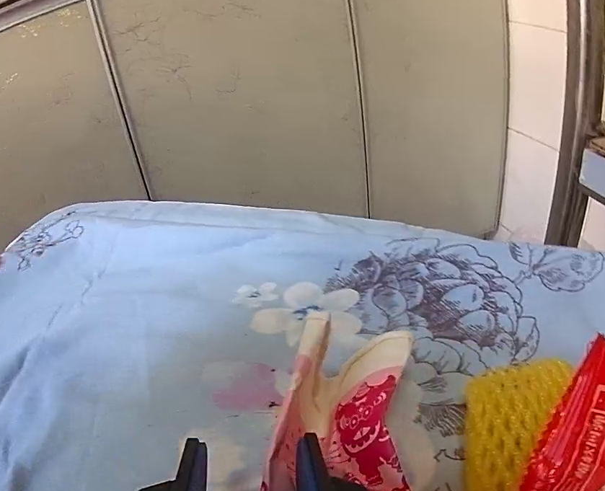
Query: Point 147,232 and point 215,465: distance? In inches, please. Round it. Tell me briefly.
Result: Around 7 inches, point to point.
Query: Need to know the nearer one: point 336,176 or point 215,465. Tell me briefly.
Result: The closer one is point 215,465.
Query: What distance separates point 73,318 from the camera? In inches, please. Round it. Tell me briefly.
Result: Estimated at 9 inches.
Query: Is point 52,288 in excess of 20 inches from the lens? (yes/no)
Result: No
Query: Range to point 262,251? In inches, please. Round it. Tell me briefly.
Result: About 10 inches.
